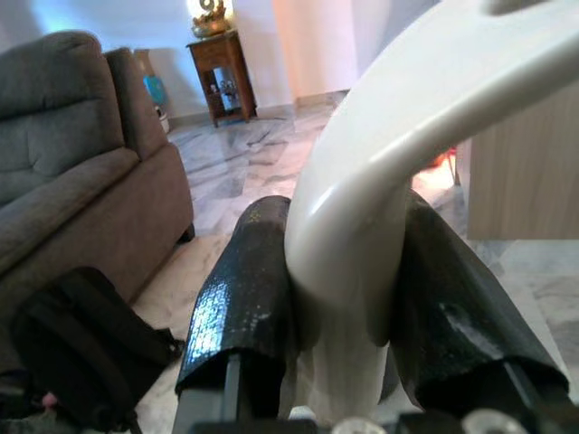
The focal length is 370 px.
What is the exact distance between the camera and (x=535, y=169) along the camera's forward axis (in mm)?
1100

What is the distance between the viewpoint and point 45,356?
0.917m

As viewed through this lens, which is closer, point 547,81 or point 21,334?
point 547,81

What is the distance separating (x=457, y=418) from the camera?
0.243 ft

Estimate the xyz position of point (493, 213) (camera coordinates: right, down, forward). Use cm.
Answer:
(67.8, 0.8, 121.9)

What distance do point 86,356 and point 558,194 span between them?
1.423 meters

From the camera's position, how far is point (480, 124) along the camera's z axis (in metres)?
0.063

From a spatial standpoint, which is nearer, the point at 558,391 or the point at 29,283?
the point at 558,391

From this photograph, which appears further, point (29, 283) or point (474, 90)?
point (29, 283)

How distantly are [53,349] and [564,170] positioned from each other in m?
1.481

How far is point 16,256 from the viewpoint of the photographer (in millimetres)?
903

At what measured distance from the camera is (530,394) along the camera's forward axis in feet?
0.217

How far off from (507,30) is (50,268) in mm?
1142

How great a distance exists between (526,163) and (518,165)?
20mm

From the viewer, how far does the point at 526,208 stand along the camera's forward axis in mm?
1178

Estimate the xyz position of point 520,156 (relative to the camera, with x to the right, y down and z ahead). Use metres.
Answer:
(0.688, -0.162, 1.091)

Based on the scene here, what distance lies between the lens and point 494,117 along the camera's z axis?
0.204ft

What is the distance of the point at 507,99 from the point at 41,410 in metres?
1.184

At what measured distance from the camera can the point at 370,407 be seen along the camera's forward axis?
0.101 meters

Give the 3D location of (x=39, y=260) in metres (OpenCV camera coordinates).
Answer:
(-0.645, 0.128, 0.949)

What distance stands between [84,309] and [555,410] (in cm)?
110.8
